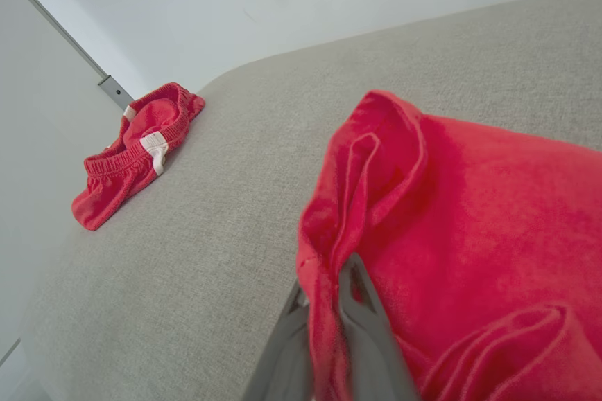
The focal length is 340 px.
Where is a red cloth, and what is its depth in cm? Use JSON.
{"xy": [124, 169], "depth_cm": 35.7}
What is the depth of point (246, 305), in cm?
20.0
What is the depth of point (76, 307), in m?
0.314
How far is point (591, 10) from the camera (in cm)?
21.4
